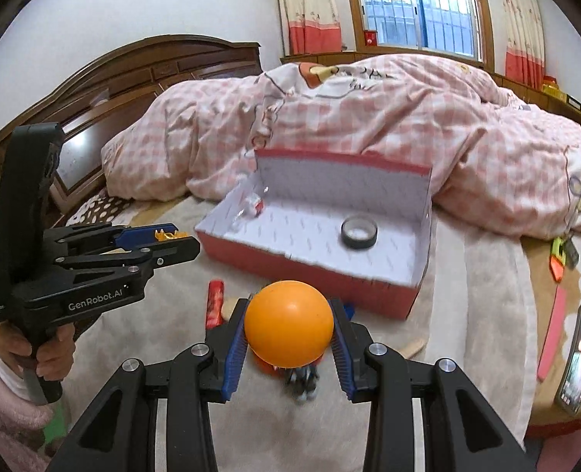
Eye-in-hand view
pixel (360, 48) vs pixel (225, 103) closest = pixel (225, 103)
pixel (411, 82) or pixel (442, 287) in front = pixel (442, 287)
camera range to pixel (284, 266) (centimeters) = 24.3
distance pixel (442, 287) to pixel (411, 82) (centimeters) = 30.5
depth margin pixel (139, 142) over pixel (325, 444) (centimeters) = 31.2
